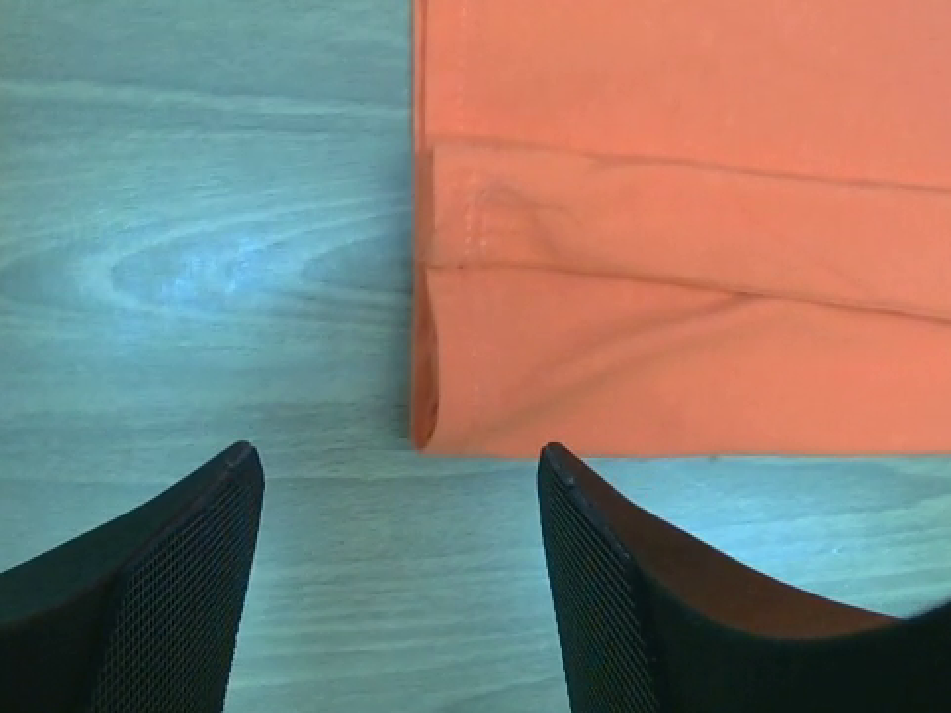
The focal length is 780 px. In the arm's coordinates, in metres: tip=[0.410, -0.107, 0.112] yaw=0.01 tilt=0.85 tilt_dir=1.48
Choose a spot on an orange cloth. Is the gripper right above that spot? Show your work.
Orange cloth: at (736, 123)
Spot straight below the gripper: (373, 414)
Offset right in the image: about 0.117 m
Offset up in the image: about 0.093 m
Image right, in the arm's axes = (cos(yaw), sin(yaw)) = (cos(0.01), sin(0.01)) = (1.000, 0.010)
Image up, in the arm's axes = (-sin(yaw), cos(yaw)) = (-0.010, 1.000)
Move = offset right * image right + offset up * image up = 0.117 * (1.000, 0.010) + 0.093 * (-0.010, 1.000) = (0.116, 0.094) m
Goal = tip + move = (0.410, -0.107) + (0.116, 0.094) = (0.526, -0.013) m
Length of the move = sqrt(0.116^2 + 0.094^2) = 0.149 m
Lined up (within 0.02 m)? 0.149 >= 0.02, so no
